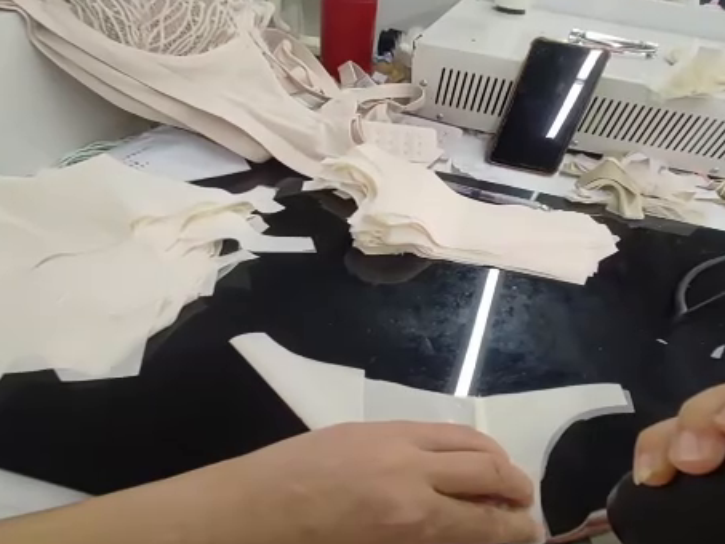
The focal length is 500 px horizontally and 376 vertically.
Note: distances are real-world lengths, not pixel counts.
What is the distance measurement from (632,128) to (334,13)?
369 mm

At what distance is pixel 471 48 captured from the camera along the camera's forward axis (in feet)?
1.634

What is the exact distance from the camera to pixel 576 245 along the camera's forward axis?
15.65 inches

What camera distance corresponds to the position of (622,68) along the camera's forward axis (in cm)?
52.7

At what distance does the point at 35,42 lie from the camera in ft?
1.231

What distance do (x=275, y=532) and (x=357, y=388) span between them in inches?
4.33

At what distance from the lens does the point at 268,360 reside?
0.292 meters

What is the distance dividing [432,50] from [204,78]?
23.5 centimetres

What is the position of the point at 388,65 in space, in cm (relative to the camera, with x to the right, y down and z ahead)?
(3.6, -35.3, 64.3)

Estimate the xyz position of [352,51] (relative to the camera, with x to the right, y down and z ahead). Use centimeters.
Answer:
(-0.9, -34.3, 59.0)

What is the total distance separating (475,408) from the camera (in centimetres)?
27.2

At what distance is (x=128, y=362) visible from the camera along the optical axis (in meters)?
0.292

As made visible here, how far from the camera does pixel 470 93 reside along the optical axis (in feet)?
1.758

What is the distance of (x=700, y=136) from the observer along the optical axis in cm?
47.9

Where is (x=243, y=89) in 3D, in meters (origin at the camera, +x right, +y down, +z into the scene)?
(-0.098, -0.203, 0.430)
